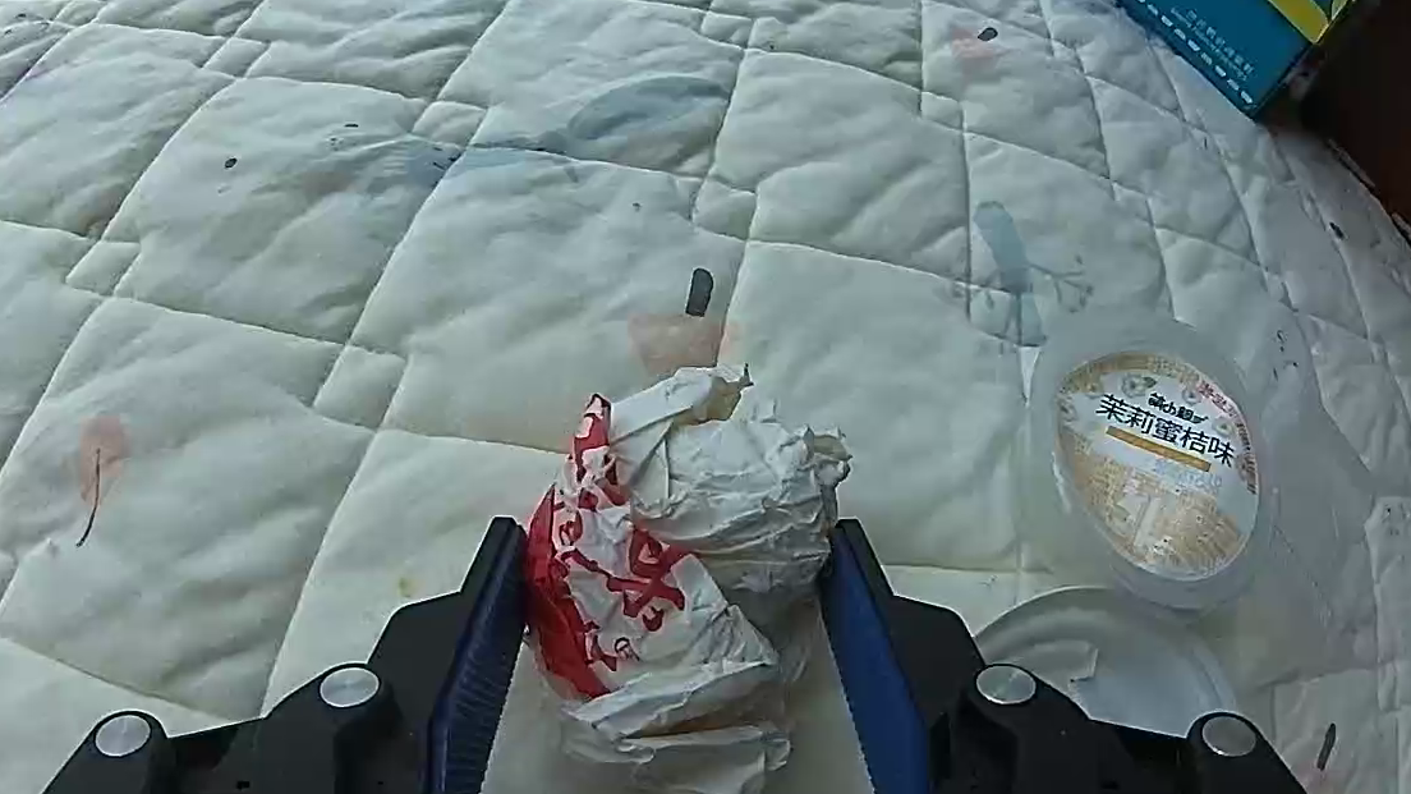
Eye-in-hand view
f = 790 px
Input: So how far is the white plastic lid located at (1143, 473) from the quilted mattress located at (134, 276)? Measure in m. No need to be exact. Answer in a sentence.
Output: Measured in 3D, the distance from the white plastic lid located at (1143, 473) to the quilted mattress located at (134, 276) is 0.22 m.
Input: Would the red-and-white paper wrapper go between two walls 0.02 m apart? Yes or no?
Output: No
Input: Determine whether the quilted mattress or the red-and-white paper wrapper is closer to the camera. Answer in a sentence.
Output: In the comparison between the quilted mattress and the red-and-white paper wrapper, the closer to the camera is the red-and-white paper wrapper.
Input: Estimate depth: the white plastic lid located at (1143, 473). Measure in m. No need to be exact. Answer in a sentence.
Output: From where the picture was taken, the white plastic lid located at (1143, 473) is about 0.14 m away.
